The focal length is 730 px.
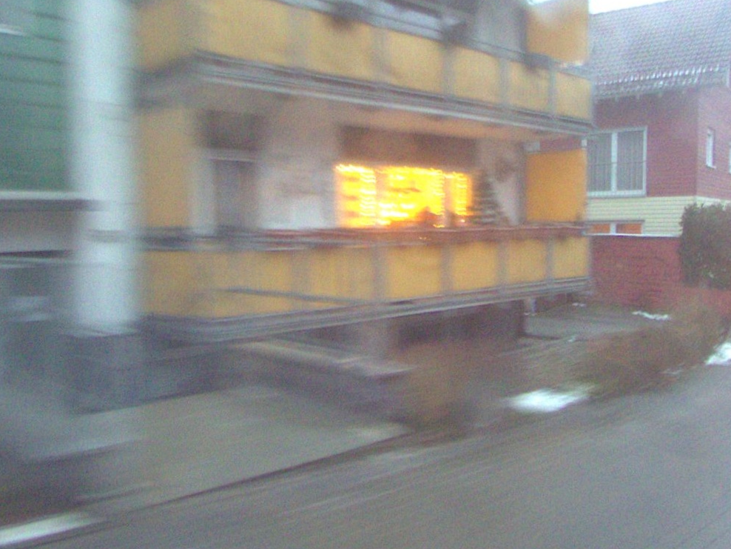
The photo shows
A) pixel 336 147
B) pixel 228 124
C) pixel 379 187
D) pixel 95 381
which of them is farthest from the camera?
pixel 379 187

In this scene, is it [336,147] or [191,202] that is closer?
[191,202]

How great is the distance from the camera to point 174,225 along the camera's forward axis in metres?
8.47

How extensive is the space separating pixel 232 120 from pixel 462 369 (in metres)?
5.52

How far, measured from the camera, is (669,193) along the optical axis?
22.9 metres

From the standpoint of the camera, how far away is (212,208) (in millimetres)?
10356

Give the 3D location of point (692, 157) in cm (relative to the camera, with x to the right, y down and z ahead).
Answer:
(936, -327, 2248)

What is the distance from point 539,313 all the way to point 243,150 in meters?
10.6

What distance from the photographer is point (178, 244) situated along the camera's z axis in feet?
27.8

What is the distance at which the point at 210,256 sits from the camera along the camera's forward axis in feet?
26.4

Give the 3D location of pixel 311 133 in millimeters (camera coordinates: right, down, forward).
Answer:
(-835, -2076, 11229)

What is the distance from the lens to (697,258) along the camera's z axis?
20329 millimetres

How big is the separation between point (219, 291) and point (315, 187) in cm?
488

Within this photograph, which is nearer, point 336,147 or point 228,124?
point 228,124

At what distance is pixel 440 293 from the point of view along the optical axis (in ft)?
37.2

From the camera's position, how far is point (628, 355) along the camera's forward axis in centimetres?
890

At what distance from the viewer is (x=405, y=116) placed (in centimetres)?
1159

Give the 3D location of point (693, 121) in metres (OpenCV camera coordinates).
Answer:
(9.38, -4.26, 22.40)

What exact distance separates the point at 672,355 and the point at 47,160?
8.32 metres

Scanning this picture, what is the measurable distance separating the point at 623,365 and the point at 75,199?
6.60 m

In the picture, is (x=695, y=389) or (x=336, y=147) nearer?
(x=695, y=389)

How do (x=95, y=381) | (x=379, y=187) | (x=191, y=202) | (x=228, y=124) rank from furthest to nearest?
(x=379, y=187), (x=228, y=124), (x=95, y=381), (x=191, y=202)

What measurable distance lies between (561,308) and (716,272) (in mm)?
4000
